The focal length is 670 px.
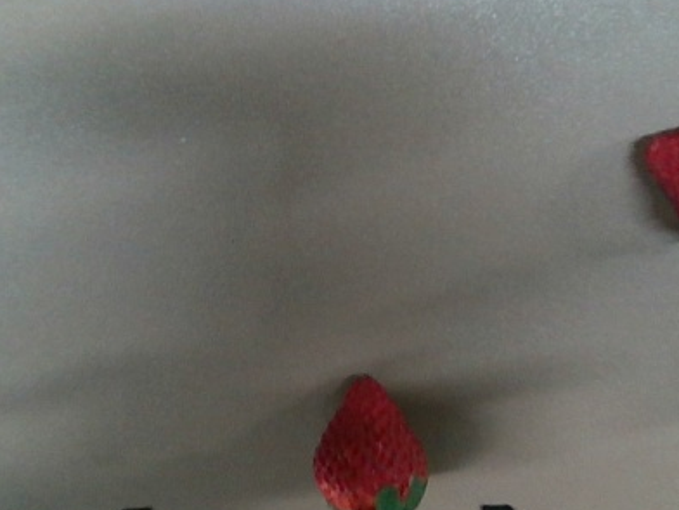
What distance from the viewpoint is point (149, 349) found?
195mm

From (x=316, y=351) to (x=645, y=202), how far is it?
9.8 cm

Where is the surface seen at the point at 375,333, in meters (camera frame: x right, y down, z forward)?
(0.010, 0.022, 0.189)

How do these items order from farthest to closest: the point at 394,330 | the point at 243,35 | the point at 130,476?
the point at 130,476
the point at 394,330
the point at 243,35

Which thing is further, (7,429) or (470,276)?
(7,429)

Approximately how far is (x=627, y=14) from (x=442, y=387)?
10.9cm

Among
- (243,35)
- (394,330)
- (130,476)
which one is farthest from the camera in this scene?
(130,476)

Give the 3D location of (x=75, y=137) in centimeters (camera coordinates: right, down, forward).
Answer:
(-6.8, -3.0, 17.7)

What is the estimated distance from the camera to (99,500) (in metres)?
0.21

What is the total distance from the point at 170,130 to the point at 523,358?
11.4 cm

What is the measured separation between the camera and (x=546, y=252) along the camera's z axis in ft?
0.58

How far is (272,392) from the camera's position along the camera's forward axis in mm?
197

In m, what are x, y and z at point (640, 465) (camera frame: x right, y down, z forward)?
(0.091, 0.064, 0.196)

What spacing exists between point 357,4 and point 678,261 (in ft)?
0.35

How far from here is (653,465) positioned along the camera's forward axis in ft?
0.64

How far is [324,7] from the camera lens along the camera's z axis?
164 mm

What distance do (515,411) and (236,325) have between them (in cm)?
8.5

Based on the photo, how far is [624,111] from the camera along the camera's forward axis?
0.17m

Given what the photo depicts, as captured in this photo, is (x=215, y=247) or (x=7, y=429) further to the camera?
(x=7, y=429)

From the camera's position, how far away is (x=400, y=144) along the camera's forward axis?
0.17 m

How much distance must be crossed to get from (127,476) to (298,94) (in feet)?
0.42

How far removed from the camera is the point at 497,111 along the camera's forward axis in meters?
0.17

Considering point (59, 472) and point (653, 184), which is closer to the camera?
point (653, 184)
